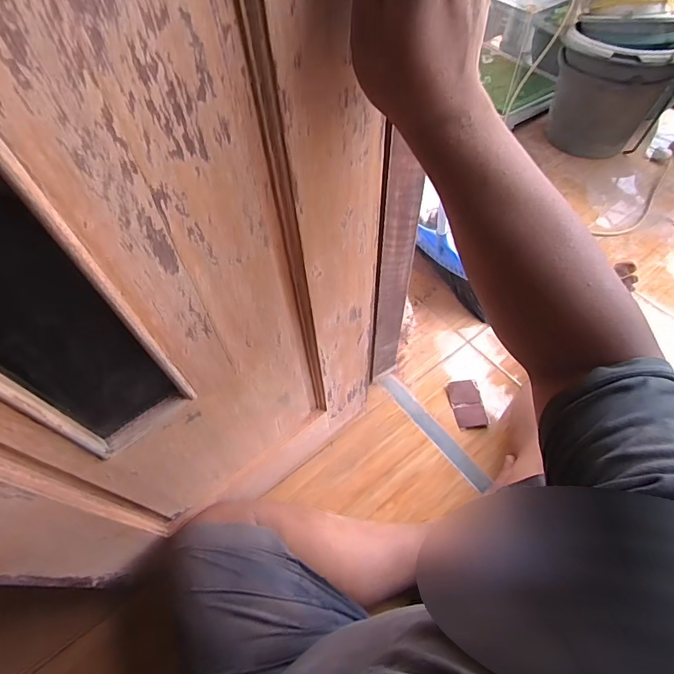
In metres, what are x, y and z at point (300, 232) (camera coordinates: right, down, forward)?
(-0.032, -0.090, 0.362)

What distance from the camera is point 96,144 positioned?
219 millimetres

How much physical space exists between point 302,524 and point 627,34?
4.689 feet

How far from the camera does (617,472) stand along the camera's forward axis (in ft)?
0.81

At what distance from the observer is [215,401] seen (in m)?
0.47

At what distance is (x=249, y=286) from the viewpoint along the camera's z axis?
0.37 metres

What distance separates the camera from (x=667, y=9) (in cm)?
102.5

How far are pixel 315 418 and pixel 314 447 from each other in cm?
10.8

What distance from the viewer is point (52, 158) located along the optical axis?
21.0 centimetres

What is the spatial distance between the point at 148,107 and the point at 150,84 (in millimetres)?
11

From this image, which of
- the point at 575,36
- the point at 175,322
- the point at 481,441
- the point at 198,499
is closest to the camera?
the point at 175,322

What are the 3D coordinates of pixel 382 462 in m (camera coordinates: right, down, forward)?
(0.084, 0.233, 0.776)

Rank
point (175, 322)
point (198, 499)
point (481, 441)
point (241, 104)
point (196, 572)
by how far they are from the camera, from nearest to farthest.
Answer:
point (241, 104)
point (175, 322)
point (196, 572)
point (198, 499)
point (481, 441)

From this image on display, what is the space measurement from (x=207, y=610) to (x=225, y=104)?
54.5 cm

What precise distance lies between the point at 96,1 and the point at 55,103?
0.05 metres

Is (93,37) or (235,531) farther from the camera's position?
(235,531)

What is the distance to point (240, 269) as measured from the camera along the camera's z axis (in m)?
0.35

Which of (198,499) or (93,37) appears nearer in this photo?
(93,37)

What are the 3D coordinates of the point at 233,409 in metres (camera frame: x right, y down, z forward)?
(-0.124, 0.087, 0.505)

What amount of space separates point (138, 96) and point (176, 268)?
11.6cm

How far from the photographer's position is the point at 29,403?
0.29 metres

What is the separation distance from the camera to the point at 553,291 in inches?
11.45

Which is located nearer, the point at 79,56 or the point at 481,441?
the point at 79,56
